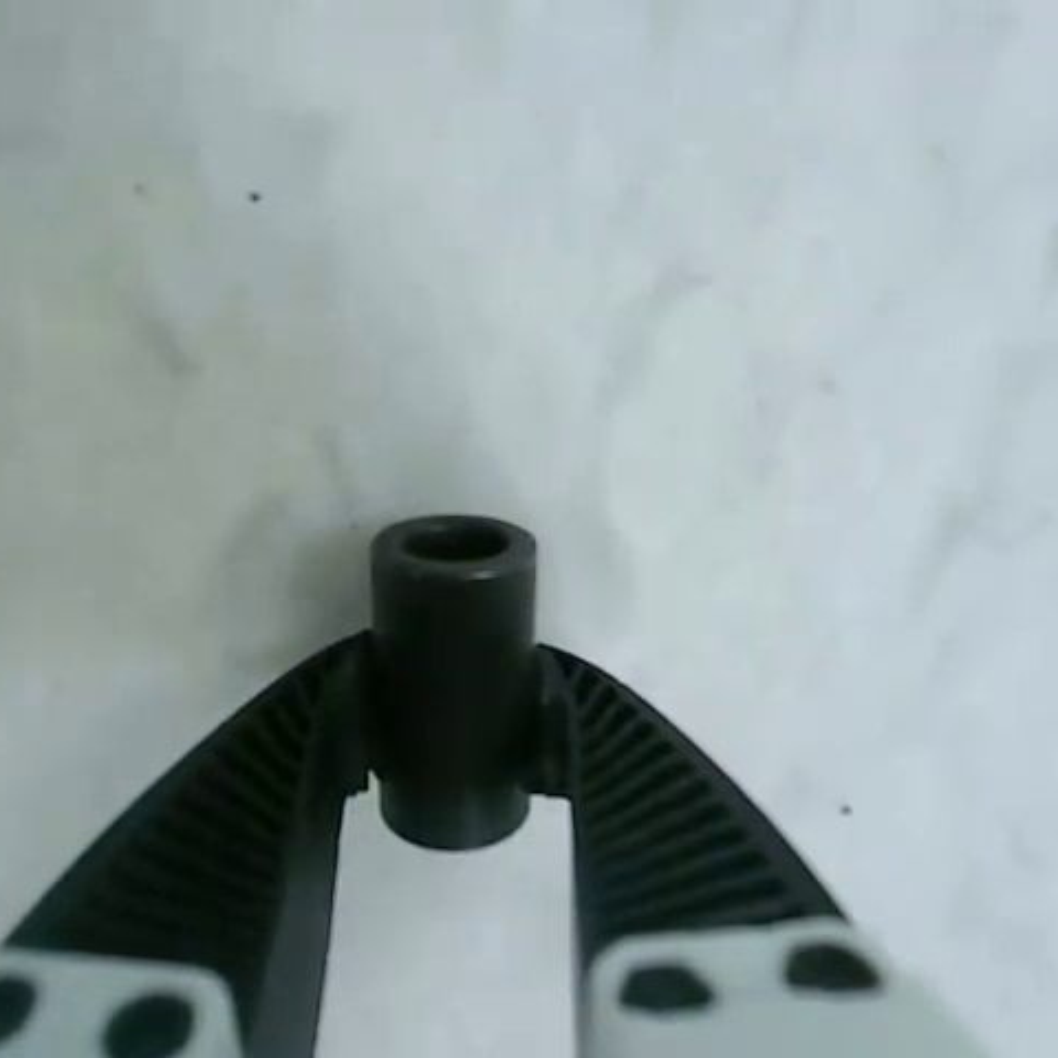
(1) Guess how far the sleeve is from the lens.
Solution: 0.117 meters
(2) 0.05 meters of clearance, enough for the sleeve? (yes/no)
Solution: yes
